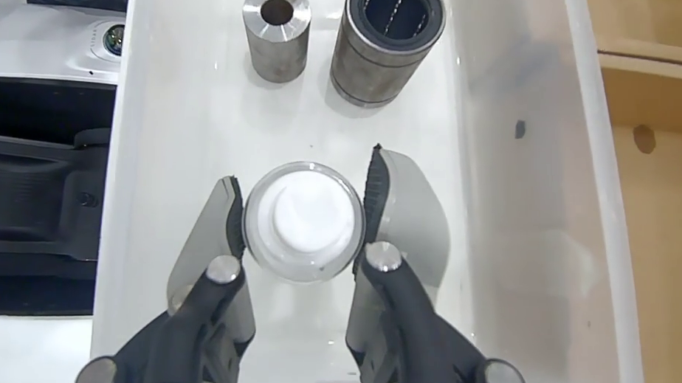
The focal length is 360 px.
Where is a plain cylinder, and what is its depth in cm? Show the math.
Position in the image: (277, 10)
Opposite edges: (246, 32), (308, 32)
Size in the image = 308 - 246 = 62 px
Real size ≈ 3.5 cm
Distance = focal length × real size / size in the image = 360 × 3.5 / 62 = 20.3 cm
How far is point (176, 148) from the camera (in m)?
0.227
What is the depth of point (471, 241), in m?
0.228
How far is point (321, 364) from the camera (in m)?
0.214
